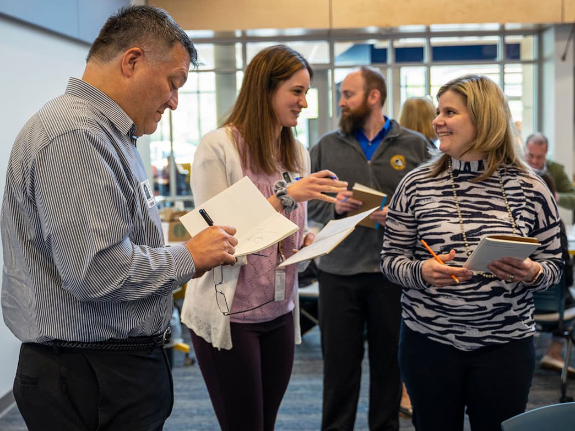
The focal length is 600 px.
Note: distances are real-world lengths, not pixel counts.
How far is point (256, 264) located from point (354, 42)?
25.1 ft

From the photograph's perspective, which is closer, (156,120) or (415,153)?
(156,120)

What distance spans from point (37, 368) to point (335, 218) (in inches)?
72.8

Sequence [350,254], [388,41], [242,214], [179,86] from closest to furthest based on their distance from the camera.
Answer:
[179,86] → [242,214] → [350,254] → [388,41]

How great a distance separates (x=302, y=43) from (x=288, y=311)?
7.48m

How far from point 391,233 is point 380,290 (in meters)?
0.70

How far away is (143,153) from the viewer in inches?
345

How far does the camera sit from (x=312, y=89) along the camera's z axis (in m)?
9.25

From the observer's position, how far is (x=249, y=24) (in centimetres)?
823

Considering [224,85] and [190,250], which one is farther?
[224,85]

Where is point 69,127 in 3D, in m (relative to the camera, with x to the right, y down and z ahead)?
(-0.44, -0.18, 1.20)

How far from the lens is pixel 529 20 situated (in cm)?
825

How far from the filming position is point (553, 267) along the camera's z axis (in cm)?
193

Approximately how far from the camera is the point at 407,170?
2.88 m

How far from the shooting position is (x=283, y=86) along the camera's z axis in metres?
2.10

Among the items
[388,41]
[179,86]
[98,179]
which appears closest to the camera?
[98,179]

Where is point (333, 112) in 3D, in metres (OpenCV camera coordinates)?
(0.71, -1.60, 9.19)

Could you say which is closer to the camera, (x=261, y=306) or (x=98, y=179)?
(x=98, y=179)

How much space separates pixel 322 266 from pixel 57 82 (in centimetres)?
321

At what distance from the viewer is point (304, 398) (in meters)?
3.78

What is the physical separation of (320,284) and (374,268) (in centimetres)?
30

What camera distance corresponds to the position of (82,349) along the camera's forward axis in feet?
4.22

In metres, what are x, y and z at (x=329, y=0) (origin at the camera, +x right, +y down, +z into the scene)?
(0.58, -2.97, 8.21)
